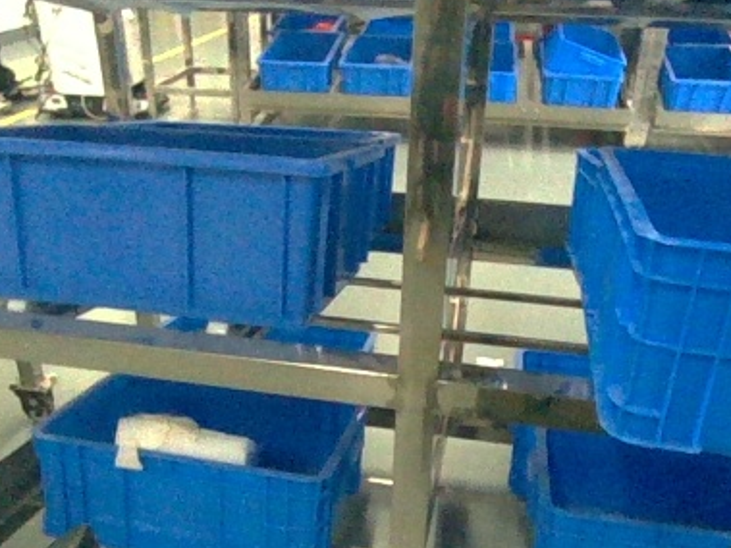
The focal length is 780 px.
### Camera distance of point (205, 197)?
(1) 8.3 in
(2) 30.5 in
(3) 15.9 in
2

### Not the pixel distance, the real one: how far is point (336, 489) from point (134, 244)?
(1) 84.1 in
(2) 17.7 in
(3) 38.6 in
2

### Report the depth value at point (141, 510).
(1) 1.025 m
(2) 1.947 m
1

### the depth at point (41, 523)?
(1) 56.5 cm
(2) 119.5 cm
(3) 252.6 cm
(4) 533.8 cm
2

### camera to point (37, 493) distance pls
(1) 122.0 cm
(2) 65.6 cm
1

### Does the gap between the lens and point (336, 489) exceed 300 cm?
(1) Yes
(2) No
2

